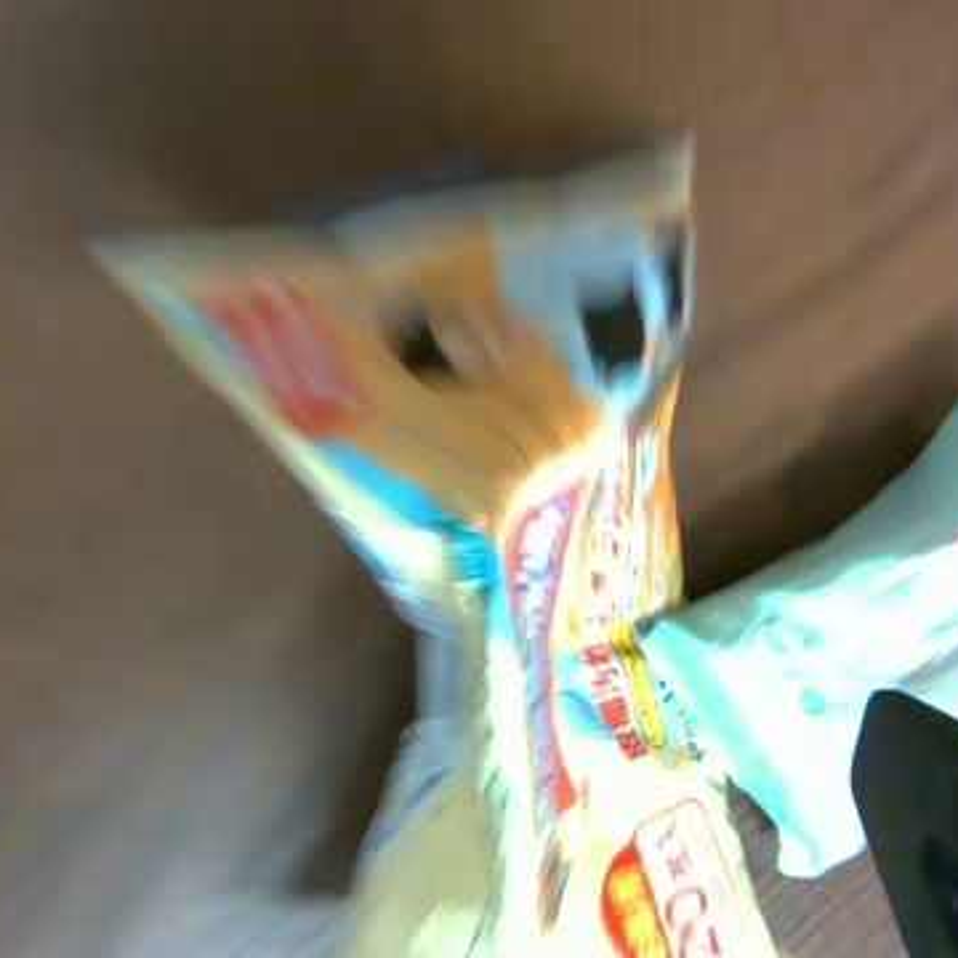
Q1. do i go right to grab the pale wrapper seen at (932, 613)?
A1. Yes

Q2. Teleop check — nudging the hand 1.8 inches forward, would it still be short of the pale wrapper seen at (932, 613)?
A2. Yes

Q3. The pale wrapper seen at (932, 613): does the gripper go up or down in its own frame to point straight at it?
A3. Down

